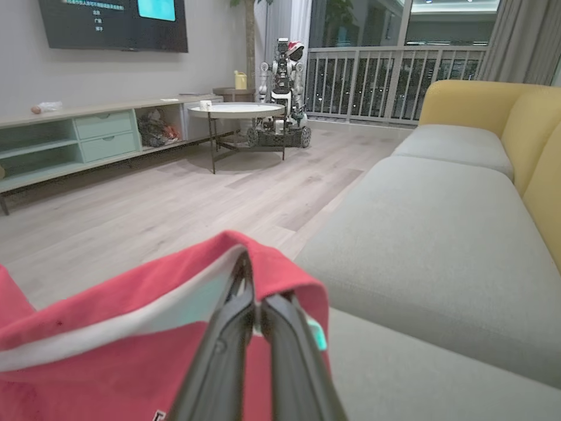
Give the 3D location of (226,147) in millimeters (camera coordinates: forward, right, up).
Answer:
(2852, -534, 614)

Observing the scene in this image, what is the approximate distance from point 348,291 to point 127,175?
2163mm

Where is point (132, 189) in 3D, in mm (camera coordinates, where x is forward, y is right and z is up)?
(1939, -1028, 150)

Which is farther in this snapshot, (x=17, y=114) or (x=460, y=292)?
(x=17, y=114)

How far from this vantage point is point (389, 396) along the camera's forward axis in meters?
0.33

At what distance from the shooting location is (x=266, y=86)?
301.1cm

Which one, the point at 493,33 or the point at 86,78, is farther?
the point at 493,33

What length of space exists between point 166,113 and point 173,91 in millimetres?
275

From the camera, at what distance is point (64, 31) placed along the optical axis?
1.84 metres

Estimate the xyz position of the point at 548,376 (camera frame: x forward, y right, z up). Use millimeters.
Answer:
(477, 448, -276)

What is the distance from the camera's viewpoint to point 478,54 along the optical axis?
3244mm

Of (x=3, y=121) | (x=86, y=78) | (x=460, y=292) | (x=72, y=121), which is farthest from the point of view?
(x=86, y=78)

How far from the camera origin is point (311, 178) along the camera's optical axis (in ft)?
7.41

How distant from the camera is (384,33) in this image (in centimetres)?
359.3

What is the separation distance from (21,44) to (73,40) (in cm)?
32.1

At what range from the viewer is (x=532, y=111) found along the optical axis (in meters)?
1.64

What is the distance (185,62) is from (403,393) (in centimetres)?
313.0

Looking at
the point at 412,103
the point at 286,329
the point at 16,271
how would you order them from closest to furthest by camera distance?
the point at 286,329
the point at 16,271
the point at 412,103

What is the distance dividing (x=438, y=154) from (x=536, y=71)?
2.33 m

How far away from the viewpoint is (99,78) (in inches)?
83.62

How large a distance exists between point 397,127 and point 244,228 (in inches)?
119.40

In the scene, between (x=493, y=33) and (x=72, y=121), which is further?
(x=493, y=33)

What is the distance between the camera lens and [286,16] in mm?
3538
